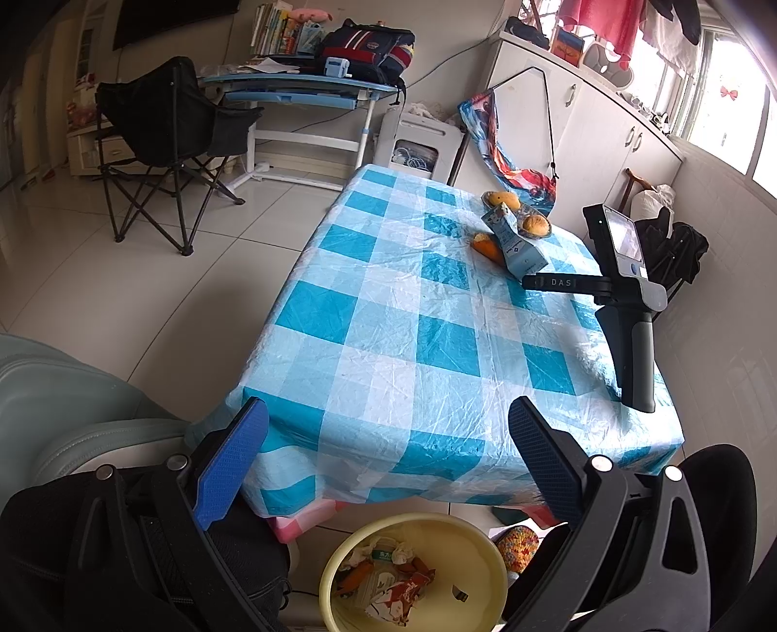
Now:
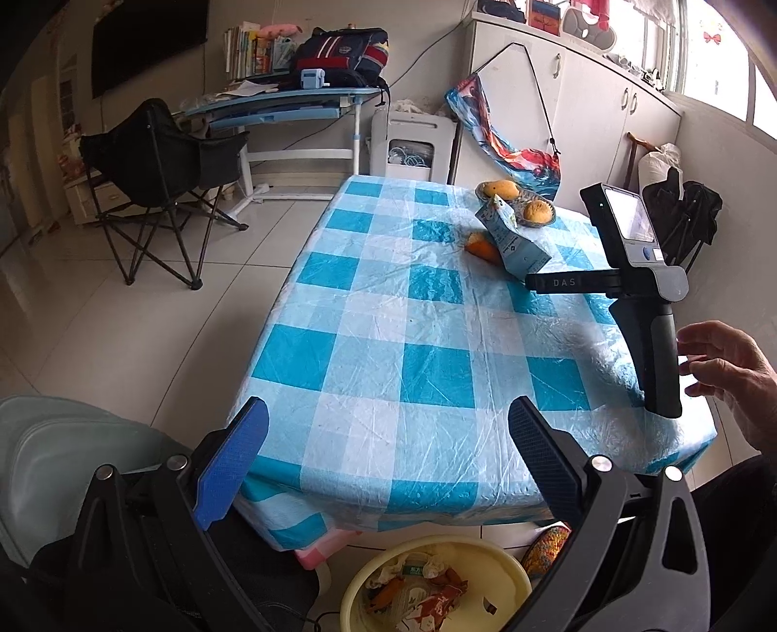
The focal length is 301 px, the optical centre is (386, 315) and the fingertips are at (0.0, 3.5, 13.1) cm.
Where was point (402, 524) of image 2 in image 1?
[392, 494]
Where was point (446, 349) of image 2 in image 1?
[455, 325]
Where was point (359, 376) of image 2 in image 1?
[379, 336]
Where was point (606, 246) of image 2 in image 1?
[600, 260]
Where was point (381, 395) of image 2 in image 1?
[400, 355]
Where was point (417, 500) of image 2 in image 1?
[431, 453]
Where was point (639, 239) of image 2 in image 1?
[629, 256]
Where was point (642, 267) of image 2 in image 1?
[630, 277]
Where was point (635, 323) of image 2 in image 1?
[618, 328]
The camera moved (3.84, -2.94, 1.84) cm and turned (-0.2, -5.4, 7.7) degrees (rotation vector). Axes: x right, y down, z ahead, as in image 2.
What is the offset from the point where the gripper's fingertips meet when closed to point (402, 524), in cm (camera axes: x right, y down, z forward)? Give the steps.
Same point in image 1: (392, 494)
Lens distortion: significant, but it mostly cancels in the depth
Corrected for the turn = (392, 494) rotated by (0.2, 5.4, -7.7) degrees = (445, 490)
Disparity in x = 445 - 402 = 43 px
Pixels from centre = 445 - 386 = 59 px
Depth = (focal length * move right - pixels from centre * move ahead) / disparity = (301 * 3.84 - 59 * 1.84) / 43 = (1155.84 - 108.56) / 43 = 1047.28 / 43 = 24.4 cm
Right of the camera ≈ 1.6 cm
Down from the camera ≈ 20.6 cm
Offset = (right, down, depth) - fingertips = (1.6, 20.6, 24.4) - (0.0, 3.5, 13.1) = (1.6, 17.1, 11.3) cm
If I closed now, would that point be between the fingertips? no
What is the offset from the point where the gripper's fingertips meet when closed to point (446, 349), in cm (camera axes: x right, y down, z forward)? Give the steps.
Same point in image 1: (455, 325)
Lens distortion: small
Corrected for the turn = (455, 325) rotated by (0.2, 5.4, -7.7) degrees = (486, 313)
Disparity in x = 486 - 446 = 40 px
Pixels from centre = 486 - 386 = 100 px
Depth = (focal length * move right - pixels from centre * move ahead) / disparity = (301 * 3.84 - 100 * 1.84) / 40 = (1155.84 - 184) / 40 = 971.84 / 40 = 24.3 cm
Right of the camera = (x - centre x) * depth / focal length = (446 - 386) * 24.3 / 301 = 4.8 cm
Down from the camera = (y - centre y) * depth / focal length = (349 - 315) * 24.3 / 301 = 2.7 cm
Offset = (right, down, depth) - fingertips = (4.8, 2.7, 24.3) - (0.0, 3.5, 13.1) = (4.8, -0.8, 11.2) cm
If I closed now, would that point be between the fingertips? no
